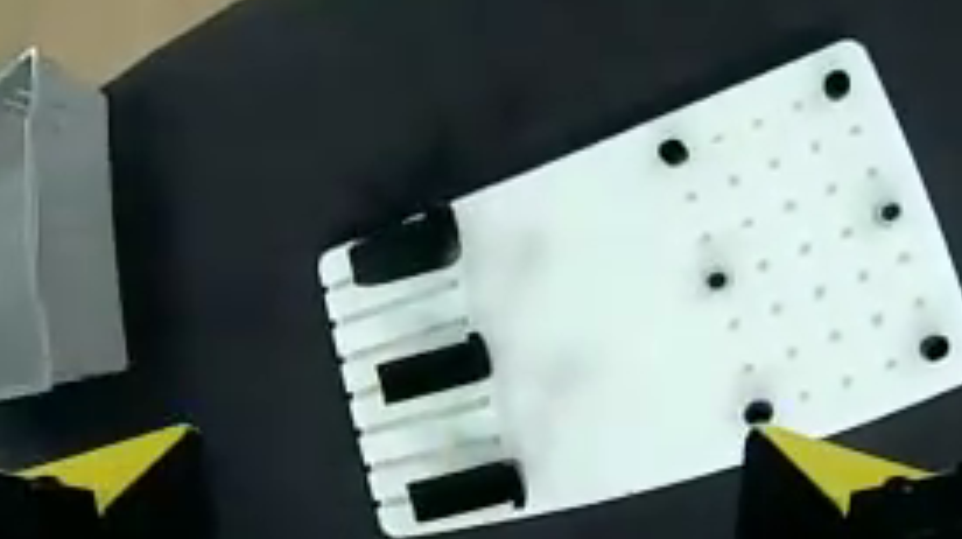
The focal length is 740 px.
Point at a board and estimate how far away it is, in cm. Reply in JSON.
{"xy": [575, 295], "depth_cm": 33.4}
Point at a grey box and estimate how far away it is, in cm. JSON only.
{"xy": [1, 239], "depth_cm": 56.9}
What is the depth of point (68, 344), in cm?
41.2
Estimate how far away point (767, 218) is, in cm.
30.4
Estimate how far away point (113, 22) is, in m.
1.770
